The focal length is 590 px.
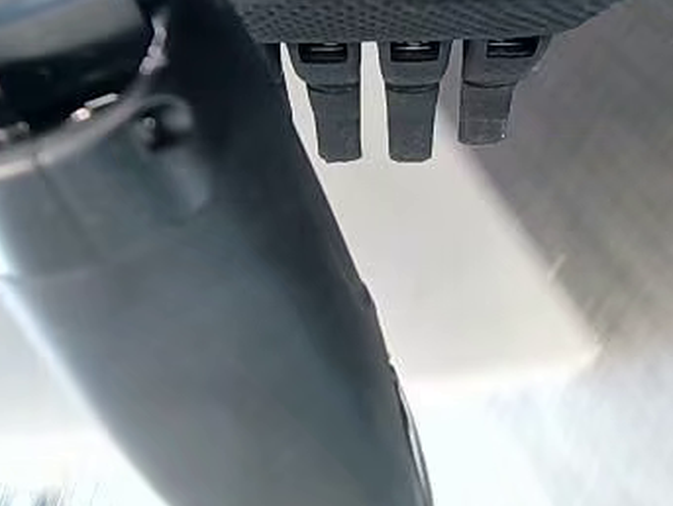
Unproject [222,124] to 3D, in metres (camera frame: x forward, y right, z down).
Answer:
(0.051, -0.010, -0.011)

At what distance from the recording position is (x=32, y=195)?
48 mm

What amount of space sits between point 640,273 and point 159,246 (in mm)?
563

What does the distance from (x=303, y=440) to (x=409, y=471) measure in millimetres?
19

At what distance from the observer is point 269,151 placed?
0.180 feet

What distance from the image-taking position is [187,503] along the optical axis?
0.218 ft

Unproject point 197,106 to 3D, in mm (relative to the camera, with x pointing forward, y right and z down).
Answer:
(49, -12, -12)

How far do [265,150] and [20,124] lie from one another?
2.1 cm

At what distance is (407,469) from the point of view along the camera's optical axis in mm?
75

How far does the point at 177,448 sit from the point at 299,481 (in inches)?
0.54

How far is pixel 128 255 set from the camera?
0.052 metres

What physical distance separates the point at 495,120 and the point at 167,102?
0.130m

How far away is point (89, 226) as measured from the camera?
5.0 centimetres

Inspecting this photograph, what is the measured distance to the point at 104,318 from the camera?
0.055m

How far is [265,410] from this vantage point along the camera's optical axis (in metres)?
0.062

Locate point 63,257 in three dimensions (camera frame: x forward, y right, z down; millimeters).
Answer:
(51, -23, 0)

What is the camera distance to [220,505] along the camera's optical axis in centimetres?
6.7
